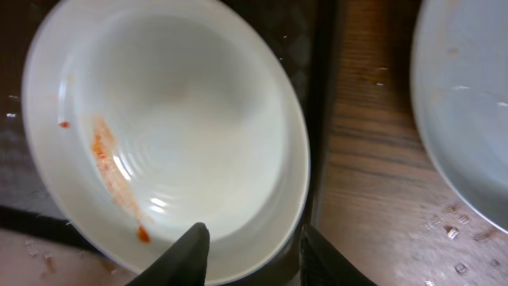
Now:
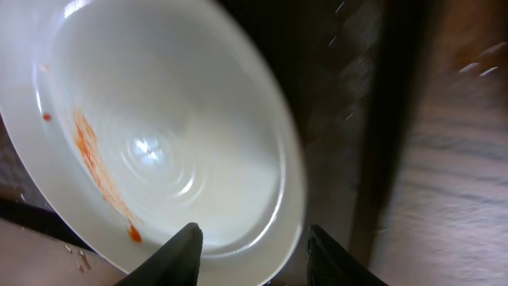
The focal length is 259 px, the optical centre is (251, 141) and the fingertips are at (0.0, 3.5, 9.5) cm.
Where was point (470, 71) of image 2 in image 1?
[366, 84]
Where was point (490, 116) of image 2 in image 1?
[382, 113]
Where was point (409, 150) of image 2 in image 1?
[330, 136]
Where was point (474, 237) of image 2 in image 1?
[383, 205]
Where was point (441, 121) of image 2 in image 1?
[350, 116]
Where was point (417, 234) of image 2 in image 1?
[346, 206]
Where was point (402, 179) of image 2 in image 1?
[328, 159]
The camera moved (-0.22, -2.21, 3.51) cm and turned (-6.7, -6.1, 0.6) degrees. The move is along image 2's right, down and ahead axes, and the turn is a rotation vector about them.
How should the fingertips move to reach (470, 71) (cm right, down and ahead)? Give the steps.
Match in image 1: (366, 84)
Lens distortion: small
With the camera's turn undone = (366, 84) rotated by (6.7, 6.1, -0.6) degrees = (405, 45)
Shift in x = 405 - 470 = -65 px
Pixels from centre = 405 - 251 = 154 px
Depth = (focal length * move right - pixels from centre * move ahead) / shift = (259 * (-0.22) - 154 * 3.51) / (-65) = (-56.98 - 540.54) / (-65) = -597.52 / (-65) = 9.2 cm
Right of the camera ≈ 7.9 cm
Down from the camera ≈ -2.6 cm
Offset = (right, down, depth) - fingertips = (7.9, -2.6, 9.2) - (0.0, 3.5, 9.5) = (7.9, -6.1, -0.3) cm
Would closing now pinch that exact spot? no
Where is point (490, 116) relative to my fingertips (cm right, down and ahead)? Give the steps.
Match in image 1: (382, 113)
Lens distortion: small
With the camera's turn undone = (382, 113) rotated by (6.7, 6.1, -0.6) degrees = (422, 77)
Shift in x = 422 - 490 = -68 px
Pixels from centre = 422 - 251 = 171 px
Depth = (focal length * move right - pixels from centre * move ahead) / shift = (259 * (-0.22) - 171 * 3.51) / (-68) = (-56.98 - 600.21) / (-68) = -657.19 / (-68) = 9.7 cm
Right of the camera ≈ 9.1 cm
Down from the camera ≈ -1.0 cm
Offset = (right, down, depth) - fingertips = (9.1, -1.0, 9.7) - (0.0, 3.5, 9.5) = (9.1, -4.5, 0.2) cm
Would closing now pinch that exact spot? no
